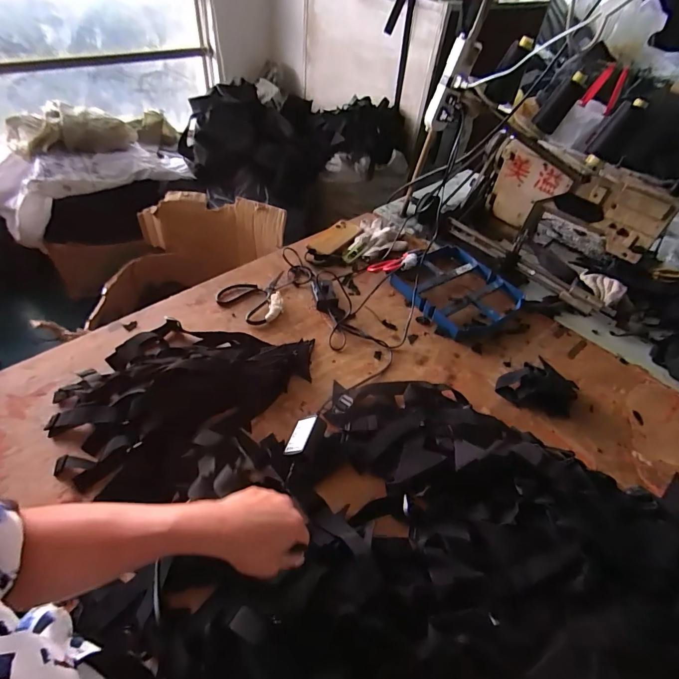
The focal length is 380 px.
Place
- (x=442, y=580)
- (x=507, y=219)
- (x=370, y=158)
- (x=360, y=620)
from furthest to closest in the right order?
(x=370, y=158), (x=507, y=219), (x=442, y=580), (x=360, y=620)

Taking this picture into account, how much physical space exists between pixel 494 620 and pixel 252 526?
30.4cm

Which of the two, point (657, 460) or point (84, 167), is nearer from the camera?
point (657, 460)

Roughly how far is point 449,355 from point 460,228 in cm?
41.6

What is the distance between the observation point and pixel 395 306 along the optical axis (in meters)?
0.835

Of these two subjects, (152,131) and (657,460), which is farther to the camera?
(152,131)

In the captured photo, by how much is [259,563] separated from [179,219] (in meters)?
1.200

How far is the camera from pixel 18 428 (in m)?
0.580

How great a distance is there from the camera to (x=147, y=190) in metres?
1.424

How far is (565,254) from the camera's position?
3.515 ft

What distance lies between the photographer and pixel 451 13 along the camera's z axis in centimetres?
131.7

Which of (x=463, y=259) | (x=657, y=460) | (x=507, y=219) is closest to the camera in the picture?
(x=657, y=460)

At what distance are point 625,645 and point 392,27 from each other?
5.936 feet

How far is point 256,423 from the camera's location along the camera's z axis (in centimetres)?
62.2

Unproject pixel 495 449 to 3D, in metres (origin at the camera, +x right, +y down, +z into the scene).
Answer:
(0.231, 0.164, 0.570)

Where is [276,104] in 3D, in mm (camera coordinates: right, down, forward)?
(-285, -1061, 1740)

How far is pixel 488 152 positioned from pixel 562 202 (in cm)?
23.7

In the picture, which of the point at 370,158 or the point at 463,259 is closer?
the point at 463,259

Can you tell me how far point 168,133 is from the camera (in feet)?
5.795

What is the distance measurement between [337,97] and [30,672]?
1.983 m

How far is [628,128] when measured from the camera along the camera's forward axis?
1.585m

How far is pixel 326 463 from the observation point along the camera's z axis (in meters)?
0.585

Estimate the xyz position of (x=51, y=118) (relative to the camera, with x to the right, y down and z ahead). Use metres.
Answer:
(-1.000, -0.765, 1.334)
